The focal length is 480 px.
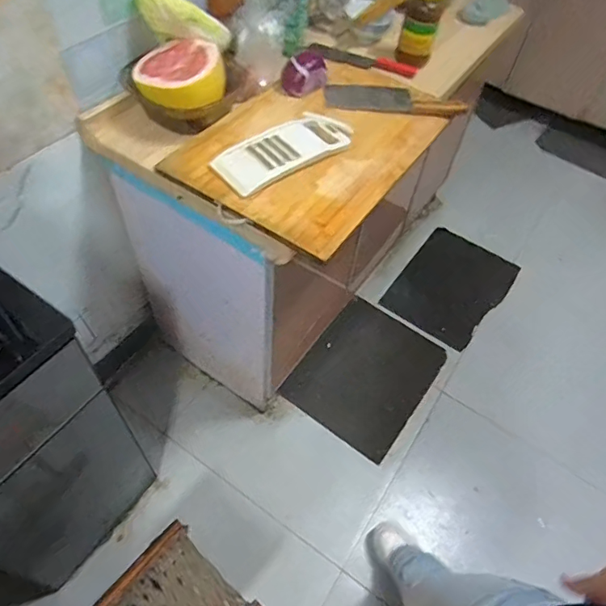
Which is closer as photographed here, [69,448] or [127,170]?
[127,170]

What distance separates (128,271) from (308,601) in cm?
92.9

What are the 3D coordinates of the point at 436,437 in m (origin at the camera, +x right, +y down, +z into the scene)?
(0.384, 0.386, 1.377)

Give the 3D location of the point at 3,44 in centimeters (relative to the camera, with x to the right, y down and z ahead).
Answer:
(-47.1, -40.6, 75.5)

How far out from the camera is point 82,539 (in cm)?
110.7

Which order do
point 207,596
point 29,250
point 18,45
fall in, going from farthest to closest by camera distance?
point 29,250
point 207,596
point 18,45

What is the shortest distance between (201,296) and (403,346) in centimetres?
73.9

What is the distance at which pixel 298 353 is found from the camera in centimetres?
147.3

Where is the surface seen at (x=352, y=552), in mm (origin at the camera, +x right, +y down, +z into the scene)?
(125, 628, 1208)

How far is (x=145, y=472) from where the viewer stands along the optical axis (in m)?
1.241

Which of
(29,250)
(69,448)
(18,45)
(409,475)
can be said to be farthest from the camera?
(409,475)

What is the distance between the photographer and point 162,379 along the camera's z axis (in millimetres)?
1393

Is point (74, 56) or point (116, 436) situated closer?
point (74, 56)

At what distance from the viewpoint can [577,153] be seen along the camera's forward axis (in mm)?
2231

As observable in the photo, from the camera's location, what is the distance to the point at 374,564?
1.189 metres

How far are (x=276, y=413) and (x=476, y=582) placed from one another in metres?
0.852

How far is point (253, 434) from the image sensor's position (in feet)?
4.443

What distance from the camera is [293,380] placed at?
1.427 m

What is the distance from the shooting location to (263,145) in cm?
87.1

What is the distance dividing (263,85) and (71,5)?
356 millimetres

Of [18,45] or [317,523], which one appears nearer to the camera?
[18,45]

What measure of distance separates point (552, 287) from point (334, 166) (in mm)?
1482

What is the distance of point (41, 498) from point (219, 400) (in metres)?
0.494
